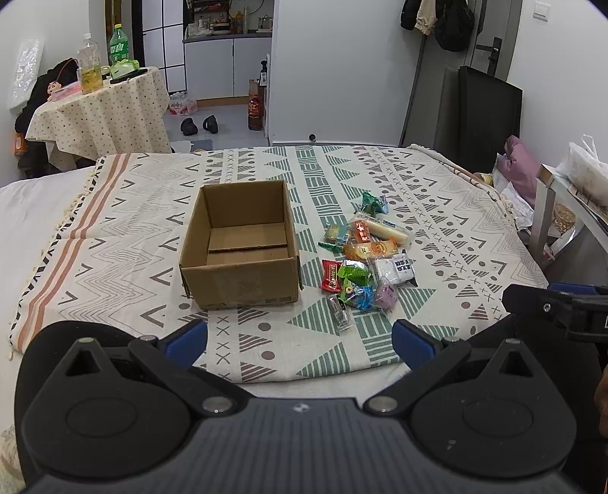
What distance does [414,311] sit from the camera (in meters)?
0.42

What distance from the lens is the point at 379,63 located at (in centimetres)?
142.6

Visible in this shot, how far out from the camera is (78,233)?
0.51 meters

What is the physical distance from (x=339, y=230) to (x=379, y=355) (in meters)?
0.25

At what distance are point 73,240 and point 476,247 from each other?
907 millimetres

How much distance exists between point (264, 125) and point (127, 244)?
1728 millimetres

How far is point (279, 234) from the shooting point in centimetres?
51.5

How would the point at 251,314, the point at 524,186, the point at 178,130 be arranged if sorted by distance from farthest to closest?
1. the point at 178,130
2. the point at 524,186
3. the point at 251,314

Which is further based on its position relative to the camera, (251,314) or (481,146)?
(481,146)

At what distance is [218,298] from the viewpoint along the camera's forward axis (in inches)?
14.82

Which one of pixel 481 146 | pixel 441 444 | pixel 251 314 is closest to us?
pixel 441 444

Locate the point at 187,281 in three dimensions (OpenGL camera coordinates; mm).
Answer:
(-146, -36, -343)

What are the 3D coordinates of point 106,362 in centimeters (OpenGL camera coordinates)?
(-5.8, -3.2, -6.5)

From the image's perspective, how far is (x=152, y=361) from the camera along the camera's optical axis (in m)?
0.07

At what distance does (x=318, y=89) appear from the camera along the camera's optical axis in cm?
155.1

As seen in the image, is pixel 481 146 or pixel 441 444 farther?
pixel 481 146

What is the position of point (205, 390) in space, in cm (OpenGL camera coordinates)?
(-2.5, -3.5, -6.4)

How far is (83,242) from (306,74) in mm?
1539

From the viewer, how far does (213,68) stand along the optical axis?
2.24 m

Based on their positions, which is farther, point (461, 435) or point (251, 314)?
point (251, 314)

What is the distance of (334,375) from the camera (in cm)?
35.1

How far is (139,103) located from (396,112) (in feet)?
5.22
